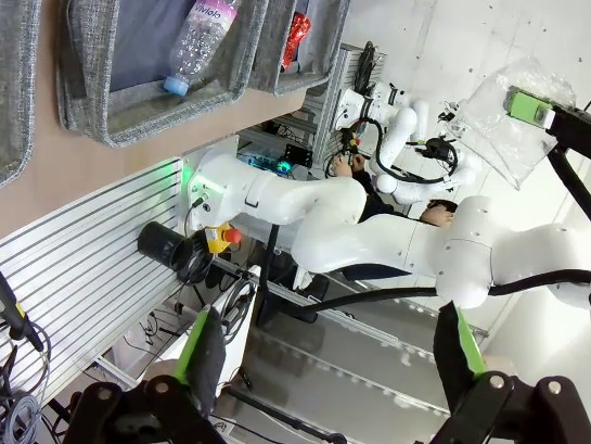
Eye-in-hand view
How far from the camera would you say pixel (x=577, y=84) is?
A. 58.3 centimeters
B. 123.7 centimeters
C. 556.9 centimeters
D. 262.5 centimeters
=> D
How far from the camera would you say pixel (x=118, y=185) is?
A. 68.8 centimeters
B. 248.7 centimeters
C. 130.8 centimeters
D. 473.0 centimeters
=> A
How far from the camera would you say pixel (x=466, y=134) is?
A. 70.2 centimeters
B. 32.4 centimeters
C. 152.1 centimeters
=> B
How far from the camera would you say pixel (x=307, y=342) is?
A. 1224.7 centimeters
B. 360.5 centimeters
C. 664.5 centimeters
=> B
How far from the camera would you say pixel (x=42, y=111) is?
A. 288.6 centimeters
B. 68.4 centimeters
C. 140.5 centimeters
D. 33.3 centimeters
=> D
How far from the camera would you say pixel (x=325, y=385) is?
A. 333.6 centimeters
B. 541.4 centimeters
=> A
